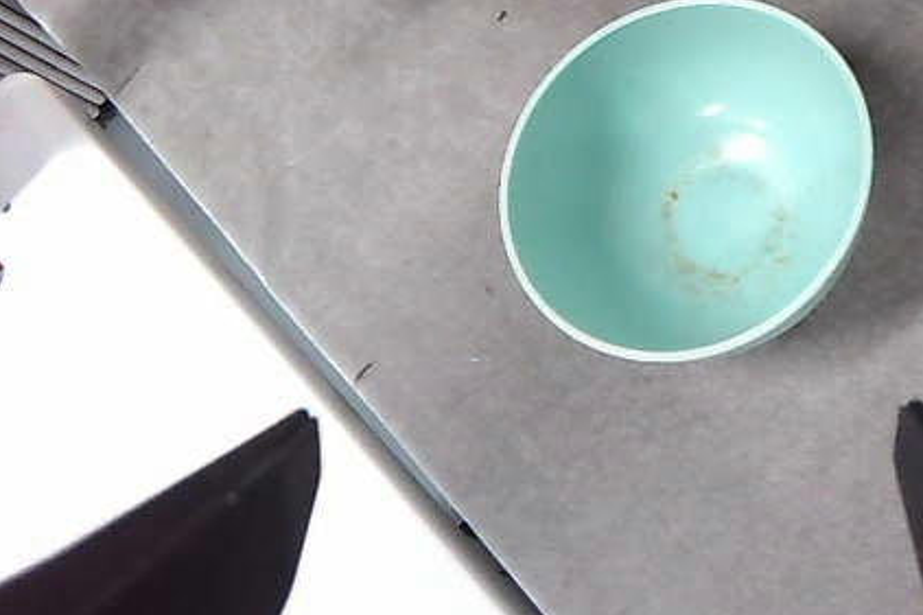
The along-axis distance from the fingertips to the bowl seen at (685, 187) works out to 23.2cm.
In the left-right direction, the bowl is displaced from the claw by 2.8cm to the right.
